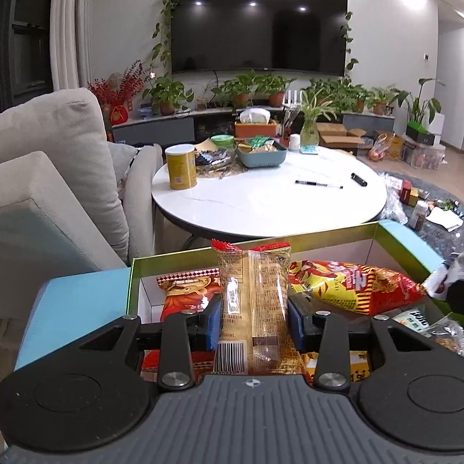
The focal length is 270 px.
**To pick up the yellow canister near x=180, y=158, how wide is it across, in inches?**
3.1in

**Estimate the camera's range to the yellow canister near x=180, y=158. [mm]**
695mm

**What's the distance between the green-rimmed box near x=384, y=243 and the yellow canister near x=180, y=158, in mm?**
587mm

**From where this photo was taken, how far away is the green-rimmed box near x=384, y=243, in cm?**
28.4cm

